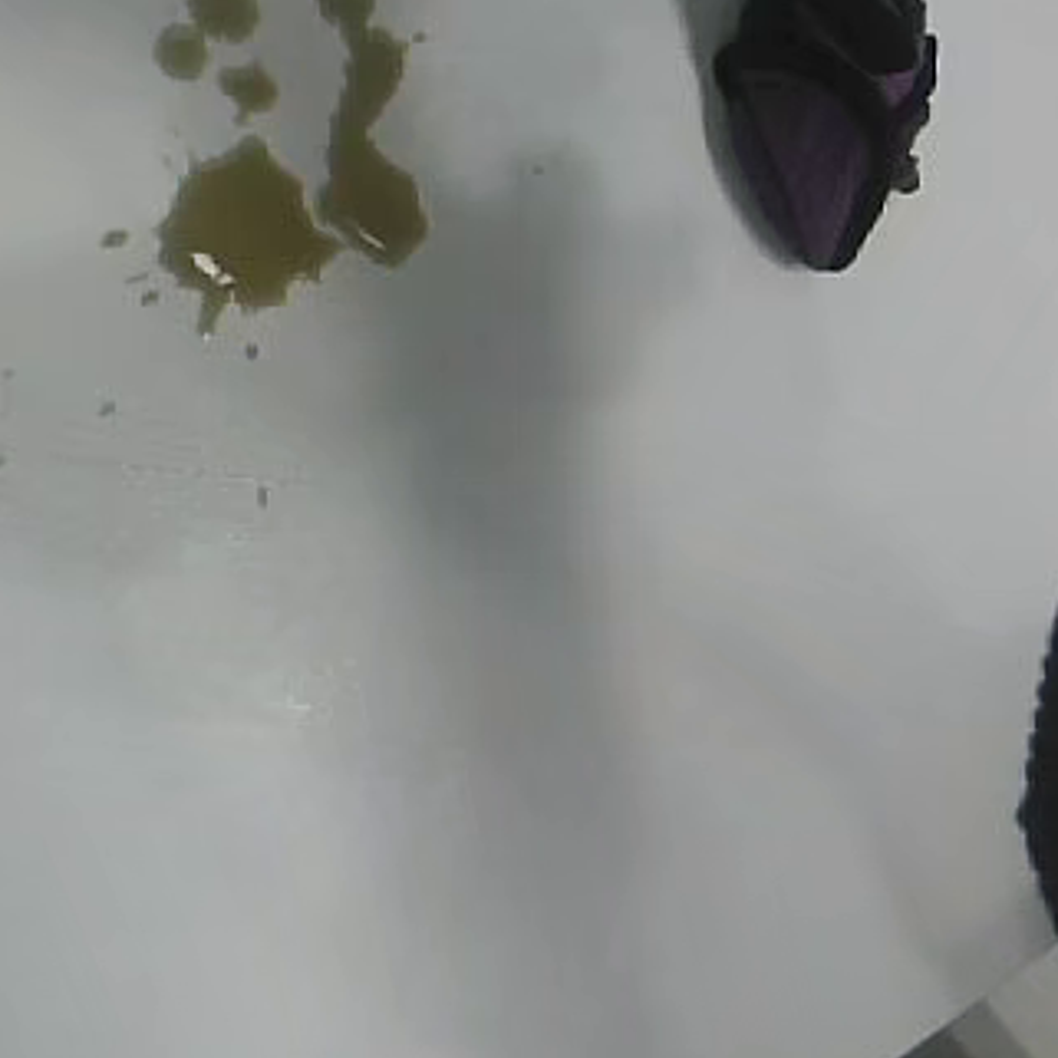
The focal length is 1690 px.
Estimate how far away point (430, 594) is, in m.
0.378
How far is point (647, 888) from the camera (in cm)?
41.3
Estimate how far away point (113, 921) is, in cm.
33.7
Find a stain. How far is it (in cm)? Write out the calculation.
Pixel: (242, 242)
Edge pixels: (195, 170), (278, 301)
Span in pixels = √((278 - 195)² + (301 - 170)²) = 155 px
Actual span ≈ 3.2 cm
Depth = focal length × actual span / span in pixels = 1690 × 3.2 / 155 = 34.9 cm
